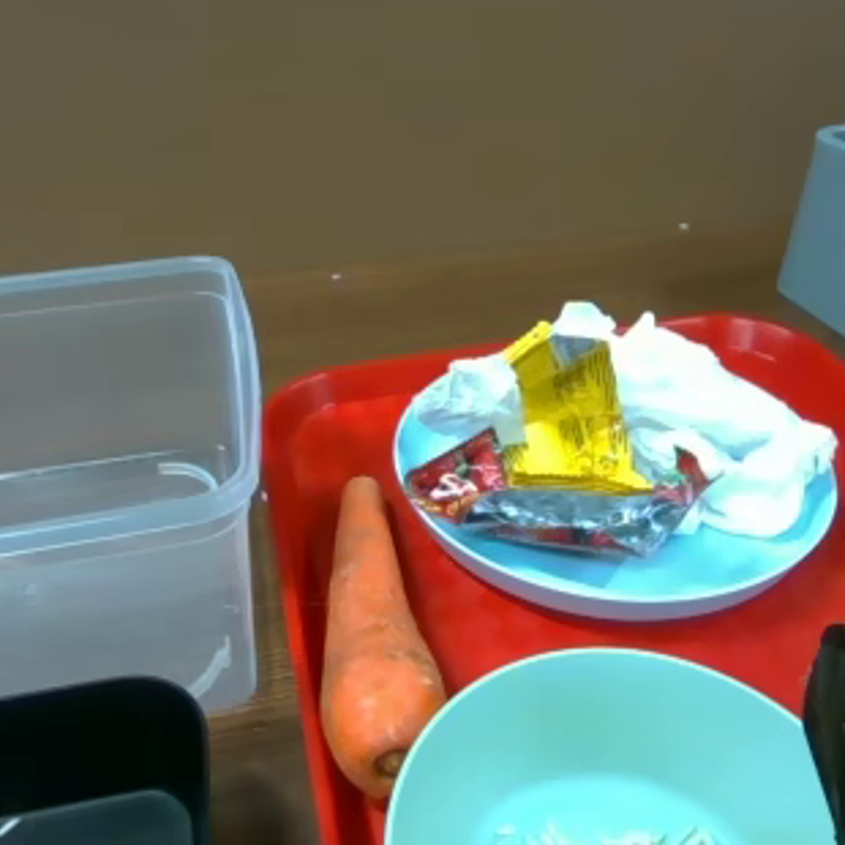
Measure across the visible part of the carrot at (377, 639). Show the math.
True span ≈ 3.3 cm
Opposite edges: (326, 636), (427, 642)
Span in the image = √((427 − 326)² + (642 − 636)²) = 101 px
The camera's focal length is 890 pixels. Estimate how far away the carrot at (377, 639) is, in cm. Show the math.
Depth = focal length × true span / span in the image = 890 × 3.3 / 101 = 29.1 cm
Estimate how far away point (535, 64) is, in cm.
57.8
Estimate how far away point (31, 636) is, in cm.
25.4
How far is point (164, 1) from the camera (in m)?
0.51
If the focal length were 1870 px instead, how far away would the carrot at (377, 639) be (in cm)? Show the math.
Depth = focal length × true span / span in the image = 1870 × 3.3 / 101 = 61.1 cm
